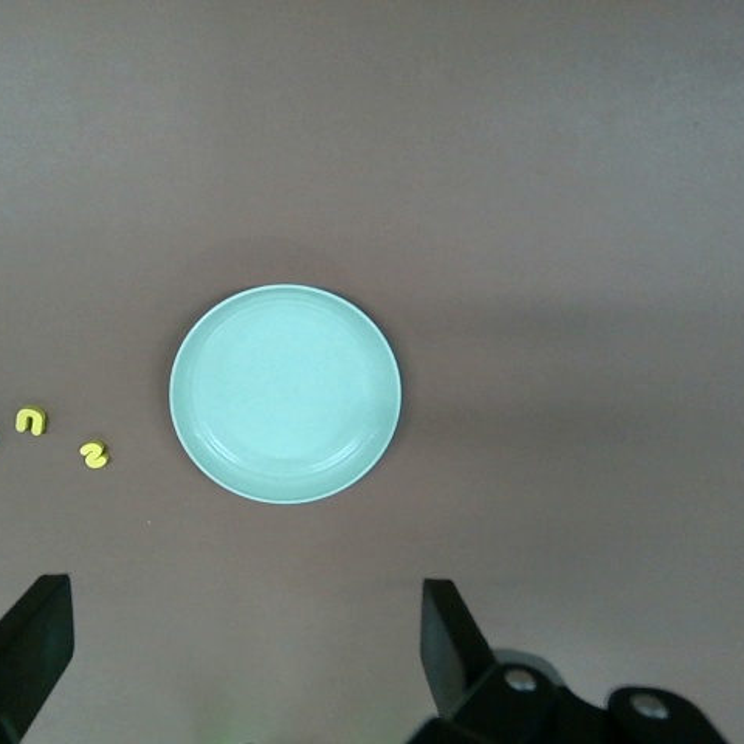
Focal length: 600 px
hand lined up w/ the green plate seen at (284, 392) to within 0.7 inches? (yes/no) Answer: yes
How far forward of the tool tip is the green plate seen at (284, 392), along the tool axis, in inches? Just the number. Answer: 15
